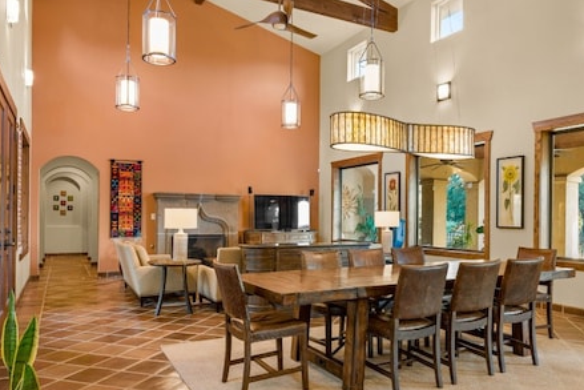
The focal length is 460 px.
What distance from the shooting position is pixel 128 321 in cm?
509

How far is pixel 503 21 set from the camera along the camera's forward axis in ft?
21.4

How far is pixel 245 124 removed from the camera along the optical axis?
10.4 meters

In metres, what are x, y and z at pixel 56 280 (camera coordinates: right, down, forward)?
(-4.28, 1.56, 8.37)

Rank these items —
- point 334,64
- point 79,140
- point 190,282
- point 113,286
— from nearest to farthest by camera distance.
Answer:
1. point 190,282
2. point 113,286
3. point 79,140
4. point 334,64

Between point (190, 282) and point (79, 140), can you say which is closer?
point (190, 282)

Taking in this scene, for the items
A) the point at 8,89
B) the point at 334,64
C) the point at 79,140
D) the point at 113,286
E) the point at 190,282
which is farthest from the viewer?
the point at 334,64

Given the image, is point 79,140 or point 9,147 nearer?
point 9,147

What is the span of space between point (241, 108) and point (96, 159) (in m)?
3.24

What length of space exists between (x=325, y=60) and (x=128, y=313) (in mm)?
7836

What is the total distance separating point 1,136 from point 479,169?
20.4ft

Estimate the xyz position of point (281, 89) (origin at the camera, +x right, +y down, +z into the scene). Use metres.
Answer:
(-0.24, -2.43, 10.83)

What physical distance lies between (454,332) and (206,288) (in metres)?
3.43

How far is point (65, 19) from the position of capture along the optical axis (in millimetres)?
8927

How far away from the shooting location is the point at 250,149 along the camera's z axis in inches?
411

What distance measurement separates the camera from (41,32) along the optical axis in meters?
8.73

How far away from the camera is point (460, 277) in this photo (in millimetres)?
3172

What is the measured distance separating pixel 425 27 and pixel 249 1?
383 cm

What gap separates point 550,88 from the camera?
19.2 feet

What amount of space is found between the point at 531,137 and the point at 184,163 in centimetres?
661

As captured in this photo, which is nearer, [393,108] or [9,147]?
[9,147]

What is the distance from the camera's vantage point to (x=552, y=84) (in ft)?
19.1

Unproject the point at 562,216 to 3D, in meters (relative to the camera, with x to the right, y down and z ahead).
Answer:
(3.52, 0.28, 5.89)
